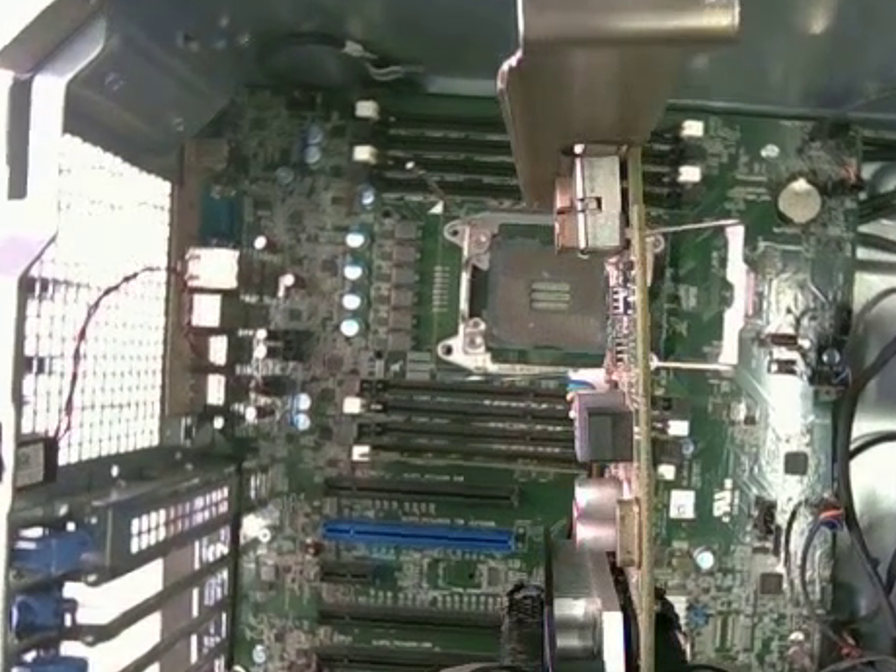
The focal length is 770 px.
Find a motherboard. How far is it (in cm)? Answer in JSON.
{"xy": [404, 355], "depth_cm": 36.2}
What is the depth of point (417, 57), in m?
0.32
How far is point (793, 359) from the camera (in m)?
0.36
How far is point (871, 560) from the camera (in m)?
0.34
